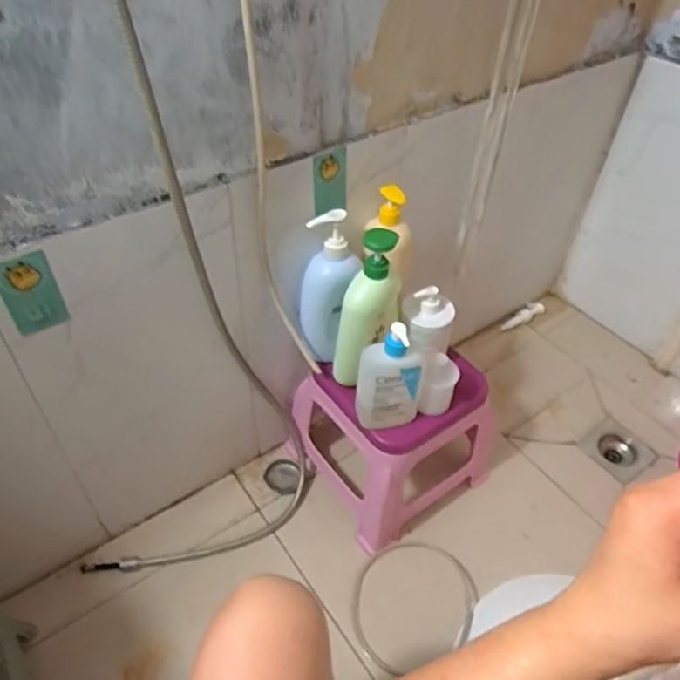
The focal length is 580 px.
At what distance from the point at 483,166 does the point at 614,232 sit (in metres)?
0.610

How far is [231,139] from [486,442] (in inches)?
27.11

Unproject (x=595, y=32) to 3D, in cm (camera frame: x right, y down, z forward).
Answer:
(46.9, -56.3, 106.4)

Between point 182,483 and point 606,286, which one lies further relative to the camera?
point 606,286

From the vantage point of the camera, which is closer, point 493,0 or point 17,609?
point 493,0

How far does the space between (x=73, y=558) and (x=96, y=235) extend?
0.613 meters

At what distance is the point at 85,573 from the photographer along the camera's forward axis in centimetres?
98.5

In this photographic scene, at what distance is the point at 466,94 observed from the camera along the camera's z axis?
95.2 centimetres

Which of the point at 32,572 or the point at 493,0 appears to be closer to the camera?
the point at 493,0

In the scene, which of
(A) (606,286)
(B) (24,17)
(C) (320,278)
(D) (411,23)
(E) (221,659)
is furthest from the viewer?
(A) (606,286)

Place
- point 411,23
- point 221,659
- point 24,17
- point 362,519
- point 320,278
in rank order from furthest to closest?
point 362,519
point 320,278
point 411,23
point 24,17
point 221,659

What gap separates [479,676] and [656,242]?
4.349 ft

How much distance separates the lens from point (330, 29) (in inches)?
28.14

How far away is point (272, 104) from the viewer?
72.5cm

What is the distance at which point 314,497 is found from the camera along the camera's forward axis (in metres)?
1.121

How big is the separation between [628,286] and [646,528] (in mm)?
1348

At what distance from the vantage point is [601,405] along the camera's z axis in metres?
1.372

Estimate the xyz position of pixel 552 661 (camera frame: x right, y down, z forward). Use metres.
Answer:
(0.105, 0.159, 0.288)

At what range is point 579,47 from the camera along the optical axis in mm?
1064

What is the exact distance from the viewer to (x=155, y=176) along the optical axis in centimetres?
68.8

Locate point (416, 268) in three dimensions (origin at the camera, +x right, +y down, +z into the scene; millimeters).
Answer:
(146, -136, 1111)

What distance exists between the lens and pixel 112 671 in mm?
909

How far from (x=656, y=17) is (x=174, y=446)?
1.214 m
